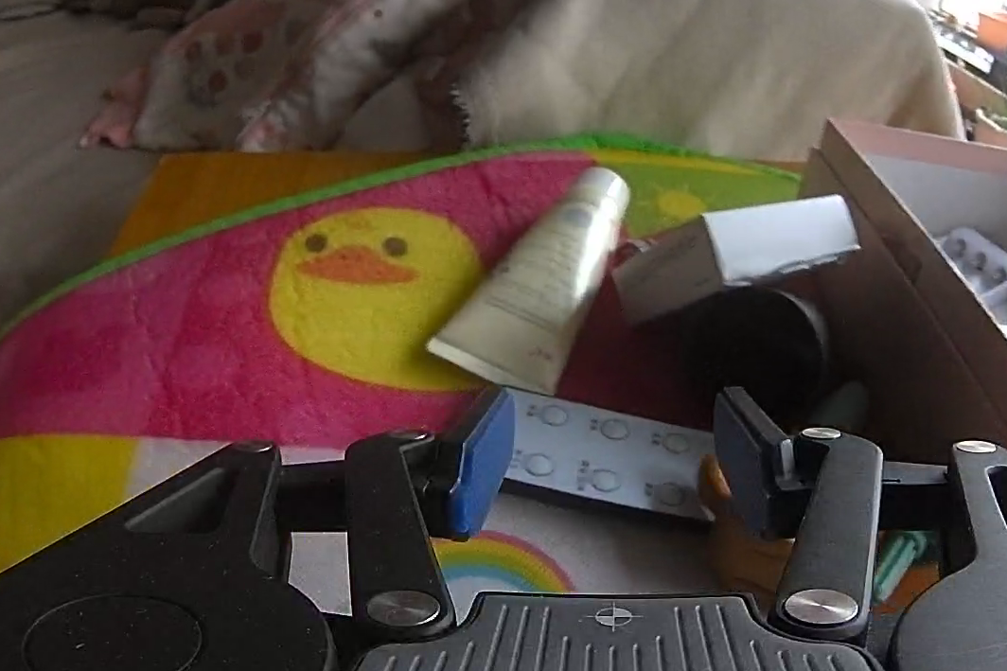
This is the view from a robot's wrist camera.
Next: overall length of the small white carton located at (727,249). No need to be exact. Write numbers in words.
Answer: Ninety-one millimetres.
camera to the cream tube located at (516,330) distance pls
No need to be exact. Write numbers in words.
Answer: Two hundred forty-five millimetres.
Does the small white carton located at (727,249) measure wider than 50 millimetres across? (Y/N)
Answer: N.
Based on this photo, what's the distance between the cream tube located at (516,330) and the small white carton located at (727,249)? No need to be exact. Write numbers in words.
Answer: Eighty millimetres.
